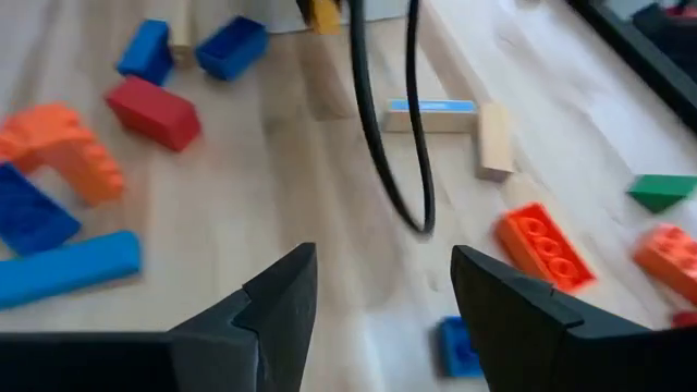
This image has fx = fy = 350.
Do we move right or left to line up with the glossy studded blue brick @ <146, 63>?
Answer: left
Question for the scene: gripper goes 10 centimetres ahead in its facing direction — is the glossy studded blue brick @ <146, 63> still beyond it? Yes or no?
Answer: yes
